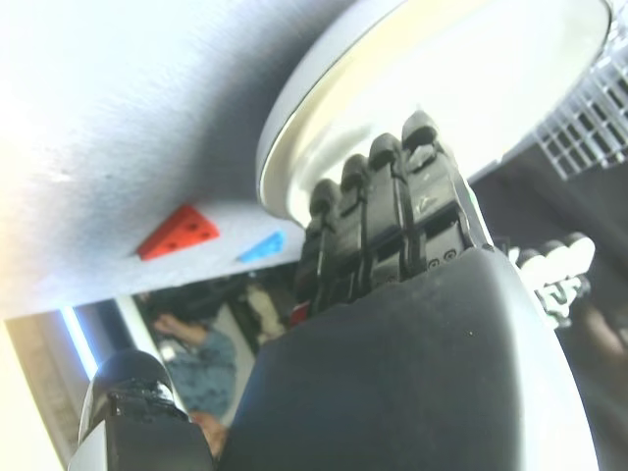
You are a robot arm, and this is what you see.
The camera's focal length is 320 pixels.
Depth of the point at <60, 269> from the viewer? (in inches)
6.8 inches
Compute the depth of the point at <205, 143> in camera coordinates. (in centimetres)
14.8 centimetres
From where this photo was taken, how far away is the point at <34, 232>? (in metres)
0.136 metres
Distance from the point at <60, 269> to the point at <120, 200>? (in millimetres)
63 millimetres
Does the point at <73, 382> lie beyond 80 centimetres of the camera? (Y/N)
N
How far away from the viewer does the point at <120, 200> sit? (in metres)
0.151 metres
